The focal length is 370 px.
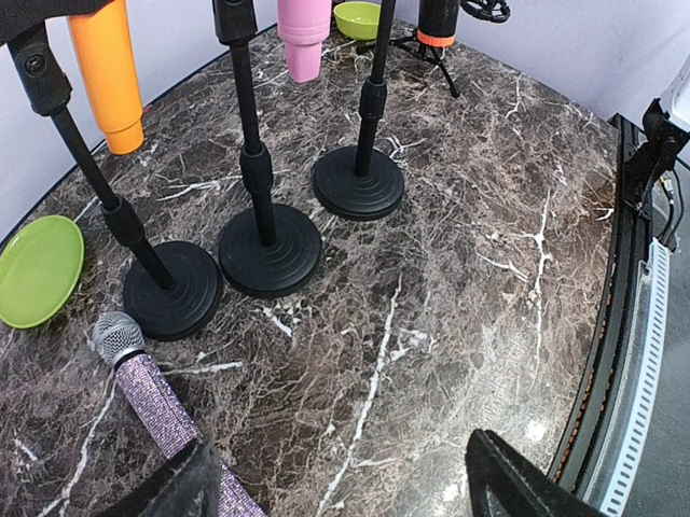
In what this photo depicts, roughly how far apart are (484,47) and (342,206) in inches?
24.15

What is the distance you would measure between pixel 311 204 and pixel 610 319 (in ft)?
1.316

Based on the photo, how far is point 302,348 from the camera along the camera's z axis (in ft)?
1.123

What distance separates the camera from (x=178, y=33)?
0.497 metres

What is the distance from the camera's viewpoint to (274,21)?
0.661 m

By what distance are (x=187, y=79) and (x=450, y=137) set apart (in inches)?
17.95

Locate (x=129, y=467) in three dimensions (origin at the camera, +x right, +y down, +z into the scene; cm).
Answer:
(-19.3, 19.4, 27.1)

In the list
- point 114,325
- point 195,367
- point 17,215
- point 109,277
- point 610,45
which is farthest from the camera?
point 610,45

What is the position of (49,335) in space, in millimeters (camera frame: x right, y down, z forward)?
(-321, 84, 322)

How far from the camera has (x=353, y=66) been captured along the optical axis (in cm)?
57.2

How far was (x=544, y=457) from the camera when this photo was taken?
0.969 ft

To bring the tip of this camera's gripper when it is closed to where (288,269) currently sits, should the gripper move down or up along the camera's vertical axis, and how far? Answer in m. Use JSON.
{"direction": "up", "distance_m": 0.045}

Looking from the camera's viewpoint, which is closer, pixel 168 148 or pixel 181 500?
pixel 181 500

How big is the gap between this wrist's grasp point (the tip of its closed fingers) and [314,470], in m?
0.236

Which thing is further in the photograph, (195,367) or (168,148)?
(168,148)

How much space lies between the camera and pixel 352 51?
59.9 cm

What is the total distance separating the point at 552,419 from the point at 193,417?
35.6 cm

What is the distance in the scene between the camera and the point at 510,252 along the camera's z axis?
1.342 feet

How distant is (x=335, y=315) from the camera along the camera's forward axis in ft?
1.184

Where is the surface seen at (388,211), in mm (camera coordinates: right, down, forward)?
(60, -55, 416)

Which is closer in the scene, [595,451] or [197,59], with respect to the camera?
[595,451]

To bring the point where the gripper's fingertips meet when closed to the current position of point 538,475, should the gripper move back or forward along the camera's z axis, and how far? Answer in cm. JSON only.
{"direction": "back", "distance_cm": 3.1}

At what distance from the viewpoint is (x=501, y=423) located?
313mm

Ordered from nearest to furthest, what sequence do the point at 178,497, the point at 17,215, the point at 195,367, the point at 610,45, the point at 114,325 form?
1. the point at 178,497
2. the point at 114,325
3. the point at 195,367
4. the point at 17,215
5. the point at 610,45

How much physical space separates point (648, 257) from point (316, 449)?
53.0cm

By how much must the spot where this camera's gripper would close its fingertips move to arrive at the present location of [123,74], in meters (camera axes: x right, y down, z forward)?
(-0.118, -0.155, 0.069)

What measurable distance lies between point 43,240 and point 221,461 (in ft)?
1.134
